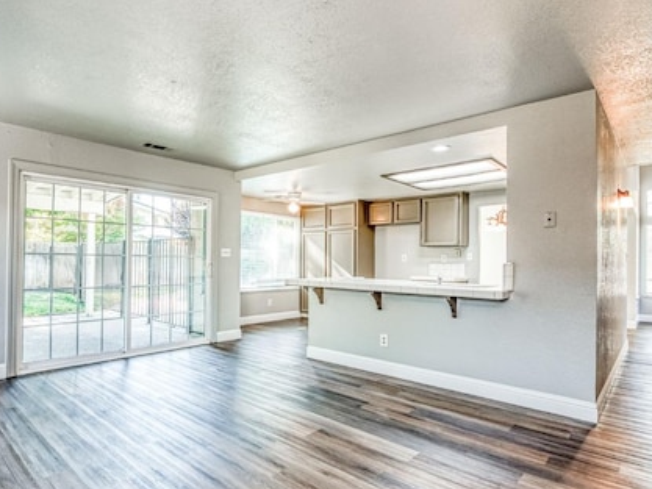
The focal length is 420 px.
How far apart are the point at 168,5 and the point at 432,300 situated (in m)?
3.28

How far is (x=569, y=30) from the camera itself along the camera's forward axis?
2599 mm

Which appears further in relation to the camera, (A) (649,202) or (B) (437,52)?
(A) (649,202)

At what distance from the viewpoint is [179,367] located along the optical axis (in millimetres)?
4329

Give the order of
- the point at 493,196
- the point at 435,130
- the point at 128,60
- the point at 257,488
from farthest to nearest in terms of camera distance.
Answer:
the point at 493,196 > the point at 435,130 > the point at 128,60 > the point at 257,488

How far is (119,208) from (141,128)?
1.16 meters

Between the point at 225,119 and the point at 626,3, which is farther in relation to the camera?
the point at 225,119

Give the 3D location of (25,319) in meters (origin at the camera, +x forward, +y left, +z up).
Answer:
(3.89, 3.08, -0.77)

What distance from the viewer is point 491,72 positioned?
3.13 meters

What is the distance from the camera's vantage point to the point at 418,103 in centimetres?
365

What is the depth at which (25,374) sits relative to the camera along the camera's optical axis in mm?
3820

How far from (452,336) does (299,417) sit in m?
1.70

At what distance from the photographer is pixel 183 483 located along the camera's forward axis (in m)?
2.11

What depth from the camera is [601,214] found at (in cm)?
377

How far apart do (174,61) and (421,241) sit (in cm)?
554

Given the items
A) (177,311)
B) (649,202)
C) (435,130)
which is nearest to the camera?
(435,130)

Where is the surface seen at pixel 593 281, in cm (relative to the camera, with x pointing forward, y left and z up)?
(346, -193, -29)

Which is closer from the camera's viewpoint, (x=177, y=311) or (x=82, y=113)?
(x=82, y=113)

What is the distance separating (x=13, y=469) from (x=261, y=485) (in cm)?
141

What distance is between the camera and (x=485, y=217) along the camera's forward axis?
7044mm

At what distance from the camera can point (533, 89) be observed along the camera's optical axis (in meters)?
3.46

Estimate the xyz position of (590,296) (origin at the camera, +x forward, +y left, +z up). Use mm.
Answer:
(3470, -1923, -392)

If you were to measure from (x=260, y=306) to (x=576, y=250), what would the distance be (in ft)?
17.7
